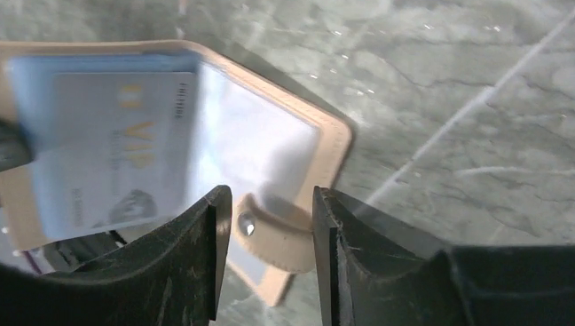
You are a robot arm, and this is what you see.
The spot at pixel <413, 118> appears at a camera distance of 4.9 in.
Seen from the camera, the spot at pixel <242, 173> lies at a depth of 6.9 in.
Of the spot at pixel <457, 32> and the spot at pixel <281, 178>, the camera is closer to the spot at pixel <457, 32>.
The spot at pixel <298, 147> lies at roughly 6.0 in from the camera.
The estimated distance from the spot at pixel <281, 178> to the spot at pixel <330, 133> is 1.2 in.
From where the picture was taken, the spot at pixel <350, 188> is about 5.8 in away.
